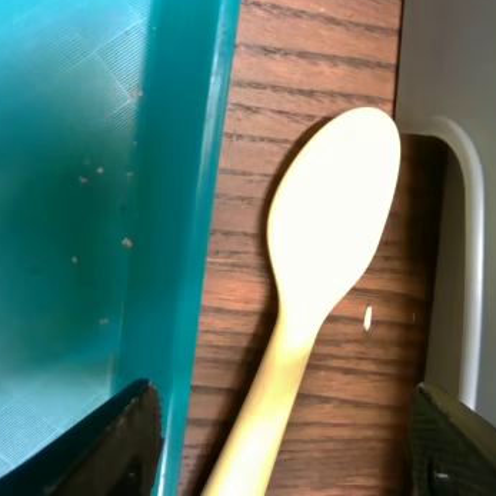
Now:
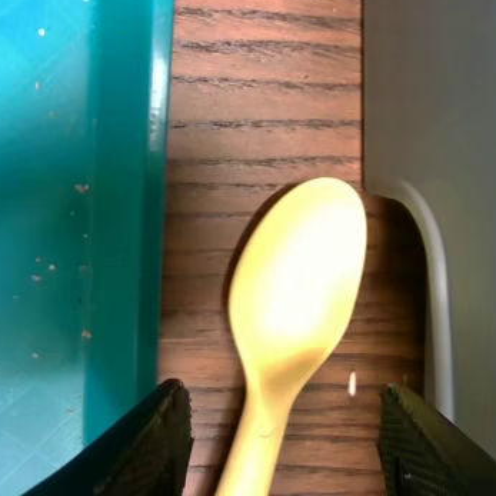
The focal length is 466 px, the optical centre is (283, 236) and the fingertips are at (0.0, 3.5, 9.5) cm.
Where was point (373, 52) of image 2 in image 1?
out of view
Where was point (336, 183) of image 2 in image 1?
[376, 113]
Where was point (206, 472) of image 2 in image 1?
[228, 396]
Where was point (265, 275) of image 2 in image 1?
[301, 201]
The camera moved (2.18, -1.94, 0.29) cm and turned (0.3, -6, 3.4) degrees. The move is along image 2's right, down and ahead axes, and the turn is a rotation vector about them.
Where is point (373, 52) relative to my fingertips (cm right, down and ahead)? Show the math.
Same point in image 1: out of view, so can't triangulate
Estimated depth ~ 12.0 cm
Right of the camera = (x - centre x) * depth / focal length = (373 - 283) * 12.0 / 466 = 2.3 cm
Down from the camera = (y - centre y) * depth / focal length = (52 - 236) * 12.0 / 466 = -4.7 cm
Offset = (right, down, depth) - fingertips = (2.3, -4.7, 12.0) - (0.0, 3.5, 9.5) = (2.3, -8.2, 2.5) cm
Would closing now pinch that exact spot? no
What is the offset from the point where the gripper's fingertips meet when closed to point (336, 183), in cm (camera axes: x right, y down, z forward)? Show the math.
Same point in image 1: (376, 113)
Lens distortion: small
Corrected for the turn = (376, 113) rotated by (-0.3, 6, -3.4) degrees = (420, 106)
Disparity in x = 420 - 336 = 84 px
Pixels from centre = 420 - 283 = 137 px
Depth = (focal length * move right - pixels from centre * move ahead) / disparity = (466 * 2.18 - 137 * 0.29) / 84 = (1015.88 - 39.73) / 84 = 976.15 / 84 = 11.6 cm
Right of the camera = (x - centre x) * depth / focal length = (336 - 283) * 11.6 / 466 = 1.3 cm
Down from the camera = (y - centre y) * depth / focal length = (183 - 236) * 11.6 / 466 = -1.3 cm
Offset = (right, down, depth) - fingertips = (1.3, -1.3, 11.6) - (0.0, 3.5, 9.5) = (1.3, -4.8, 2.1) cm
Would closing now pinch that exact spot? no
